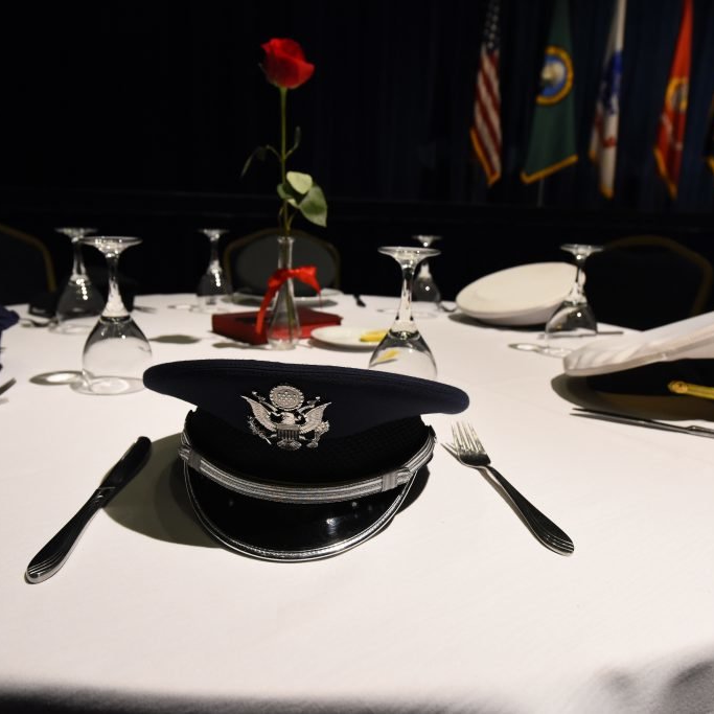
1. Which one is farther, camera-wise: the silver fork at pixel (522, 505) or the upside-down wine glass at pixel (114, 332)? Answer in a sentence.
I'd go with the upside-down wine glass.
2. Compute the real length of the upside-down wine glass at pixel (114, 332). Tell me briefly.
0.177 metres end to end.
